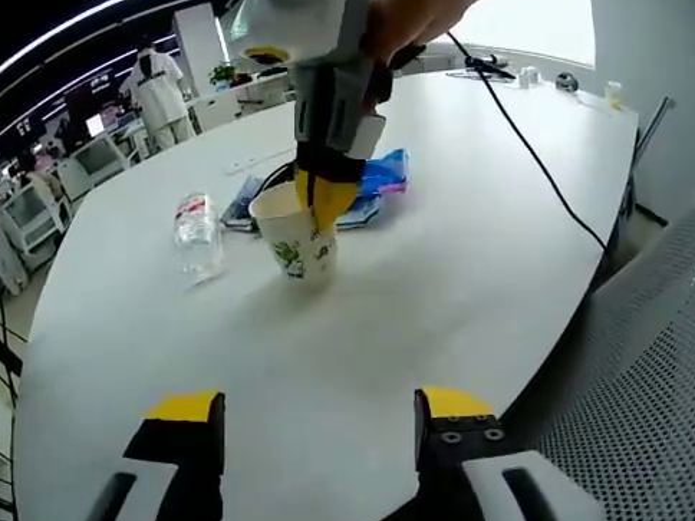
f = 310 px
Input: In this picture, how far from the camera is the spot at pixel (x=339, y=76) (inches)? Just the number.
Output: 6.5
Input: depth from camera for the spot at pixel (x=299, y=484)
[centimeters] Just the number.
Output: 14.6
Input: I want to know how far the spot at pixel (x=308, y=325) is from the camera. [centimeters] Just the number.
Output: 24.4
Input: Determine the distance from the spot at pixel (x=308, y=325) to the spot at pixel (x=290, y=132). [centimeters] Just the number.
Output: 59.4
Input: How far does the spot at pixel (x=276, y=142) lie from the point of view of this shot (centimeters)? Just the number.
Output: 65.4
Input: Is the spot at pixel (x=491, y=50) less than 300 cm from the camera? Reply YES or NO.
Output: YES
